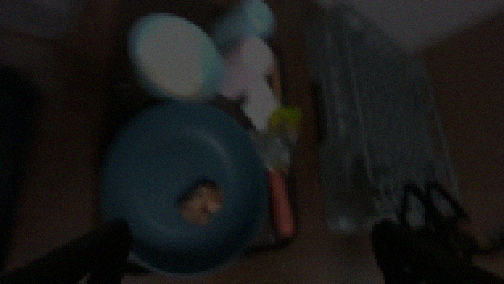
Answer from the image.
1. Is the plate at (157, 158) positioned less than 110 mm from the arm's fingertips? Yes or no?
No
